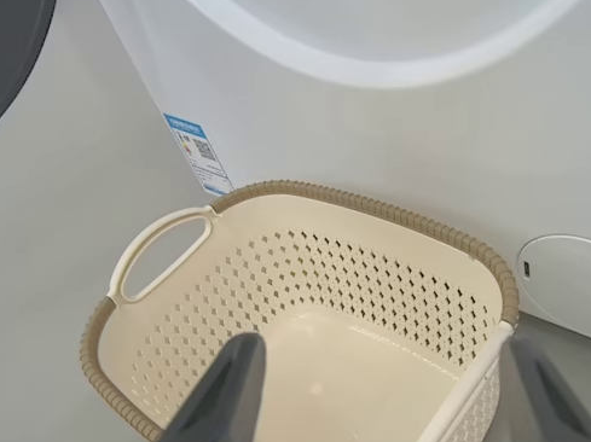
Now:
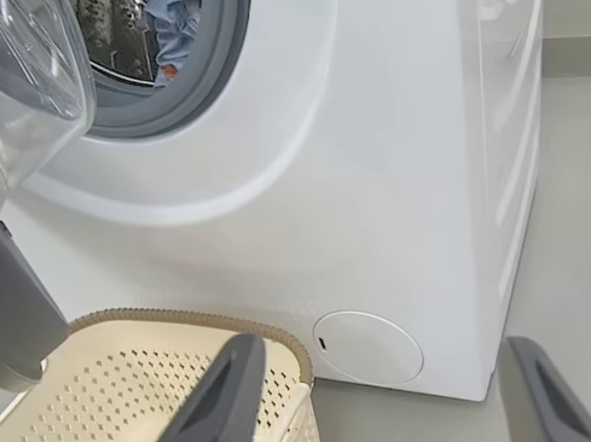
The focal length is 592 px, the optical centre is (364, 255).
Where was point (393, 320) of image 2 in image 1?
out of view
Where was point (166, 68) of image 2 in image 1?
out of view
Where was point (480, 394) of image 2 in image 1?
out of view
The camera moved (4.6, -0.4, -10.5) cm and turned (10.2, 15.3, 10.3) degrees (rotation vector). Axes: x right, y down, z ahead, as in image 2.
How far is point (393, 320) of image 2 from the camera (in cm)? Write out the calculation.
Match in image 1: out of view, so can't triangulate
Depth ≈ 49.0 cm
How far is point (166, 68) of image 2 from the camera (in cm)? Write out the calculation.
Match in image 1: out of view, so can't triangulate
Depth ≈ 50.1 cm
